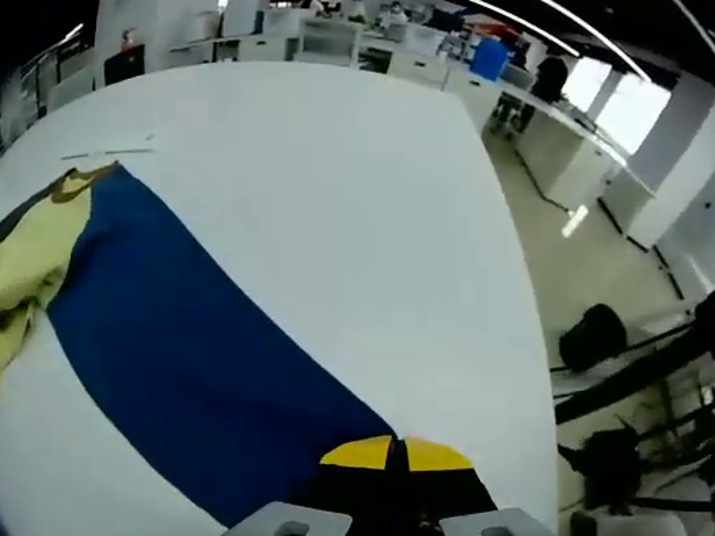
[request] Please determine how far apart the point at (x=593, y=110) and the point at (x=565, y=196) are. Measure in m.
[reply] 3.388 m
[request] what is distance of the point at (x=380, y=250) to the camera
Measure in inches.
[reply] 8.6 in
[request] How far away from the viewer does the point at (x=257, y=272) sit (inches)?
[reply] 7.4 in
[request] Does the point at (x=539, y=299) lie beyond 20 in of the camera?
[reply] Yes
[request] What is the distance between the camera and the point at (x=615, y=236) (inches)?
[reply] 89.2 in
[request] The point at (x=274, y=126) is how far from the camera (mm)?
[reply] 340 mm
